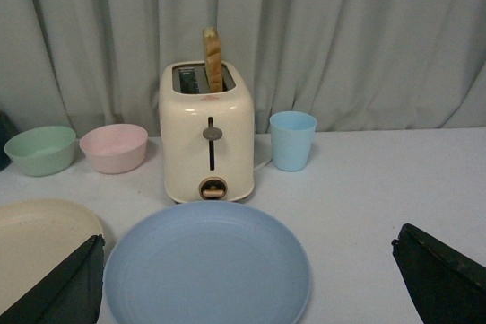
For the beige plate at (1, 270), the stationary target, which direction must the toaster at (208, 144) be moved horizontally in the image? left
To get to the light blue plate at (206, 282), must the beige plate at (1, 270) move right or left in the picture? right
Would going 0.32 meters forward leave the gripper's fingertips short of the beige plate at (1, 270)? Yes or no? no
